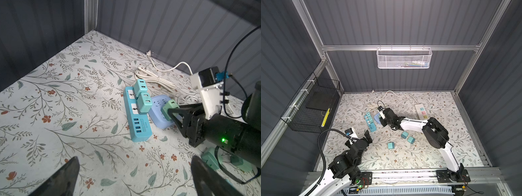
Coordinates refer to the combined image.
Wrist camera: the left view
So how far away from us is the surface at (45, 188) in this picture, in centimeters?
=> 6.4 cm.
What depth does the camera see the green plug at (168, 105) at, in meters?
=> 0.315 m.
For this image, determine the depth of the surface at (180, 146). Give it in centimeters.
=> 32.6 cm.
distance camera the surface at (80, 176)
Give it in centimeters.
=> 22.5 cm.
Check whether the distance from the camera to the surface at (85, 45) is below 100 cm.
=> Yes.
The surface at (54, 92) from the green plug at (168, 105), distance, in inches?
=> 12.5 in.
